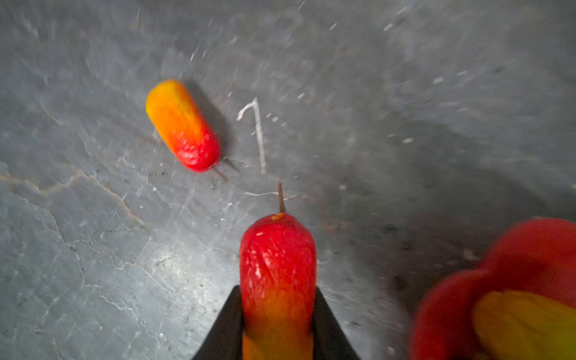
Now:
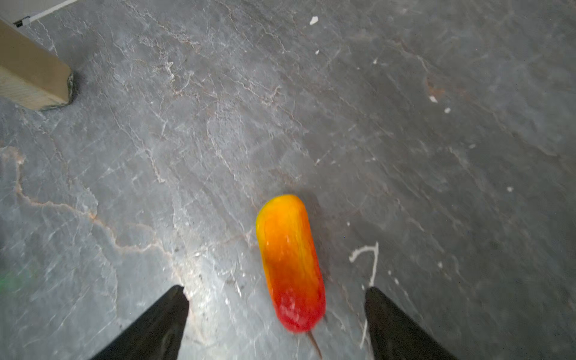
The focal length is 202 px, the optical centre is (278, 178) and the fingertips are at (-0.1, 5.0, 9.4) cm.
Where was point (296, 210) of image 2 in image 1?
[172, 87]
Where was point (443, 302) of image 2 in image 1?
[309, 119]
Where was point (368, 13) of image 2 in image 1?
out of view
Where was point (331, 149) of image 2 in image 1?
[200, 43]
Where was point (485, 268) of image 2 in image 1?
[330, 85]
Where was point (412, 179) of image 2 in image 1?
[266, 44]
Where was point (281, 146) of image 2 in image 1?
[158, 56]
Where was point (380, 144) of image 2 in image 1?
[236, 26]
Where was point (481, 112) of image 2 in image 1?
out of view
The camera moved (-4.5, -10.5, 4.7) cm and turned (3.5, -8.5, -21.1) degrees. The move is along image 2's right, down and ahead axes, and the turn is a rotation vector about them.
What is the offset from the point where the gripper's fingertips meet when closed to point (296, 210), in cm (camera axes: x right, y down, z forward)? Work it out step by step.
Same point in image 1: (172, 87)
Lens distortion: small
With the camera's turn undone = (172, 87) rotated by (-3.5, 8.5, 21.1) degrees = (243, 81)
Shift in y = 81 - 210 = -129 px
Pixels from centre = 81 - 178 = -97 px
Depth = (focal length · move down - pixels from centre · move ahead) / shift = (202 · (-10.5) - (-97) · 4.7) / (-129) = (-2121 - (-455.9)) / (-129) = -1665.1 / (-129) = 12.9 cm
Right of the camera ≈ 1.1 cm
Down from the camera ≈ 1.9 cm
From the fingertips = (right, down, depth) - fingertips = (1.1, 1.9, 12.9) - (-0.1, 5.0, 9.4) = (1.2, -3.1, 3.5) cm
Between the fingers? no
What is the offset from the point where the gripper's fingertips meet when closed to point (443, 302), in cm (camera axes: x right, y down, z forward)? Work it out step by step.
Same point in image 1: (309, 119)
Lens distortion: small, but non-square pixels can throw off triangulation
Depth by eye ≈ 14.4 cm
Right of the camera ≈ 11.8 cm
Down from the camera ≈ 8.3 cm
From the fingertips = (right, down, depth) - fingertips = (11.8, 8.3, 14.4) - (-0.1, 5.0, 9.4) = (11.9, 3.3, 5.0) cm
Between the fingers? no
